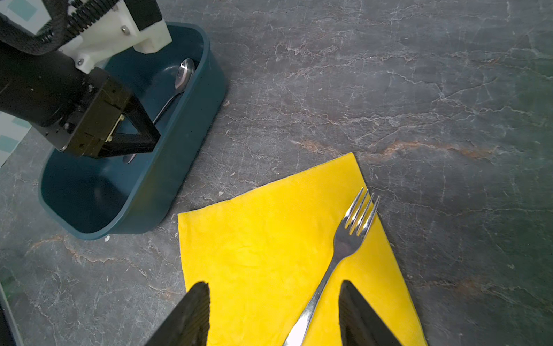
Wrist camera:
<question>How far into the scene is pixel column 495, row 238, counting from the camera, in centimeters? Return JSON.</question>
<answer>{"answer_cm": 18}</answer>
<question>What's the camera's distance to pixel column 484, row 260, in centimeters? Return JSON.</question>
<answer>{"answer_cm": 18}</answer>
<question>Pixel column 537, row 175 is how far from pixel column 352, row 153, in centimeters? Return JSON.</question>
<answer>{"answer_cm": 14}</answer>
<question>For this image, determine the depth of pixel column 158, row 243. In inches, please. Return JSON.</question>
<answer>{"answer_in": 11}</answer>
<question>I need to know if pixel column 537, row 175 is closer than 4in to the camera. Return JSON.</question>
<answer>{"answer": false}</answer>
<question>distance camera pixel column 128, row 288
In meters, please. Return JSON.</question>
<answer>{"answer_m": 0.27}</answer>
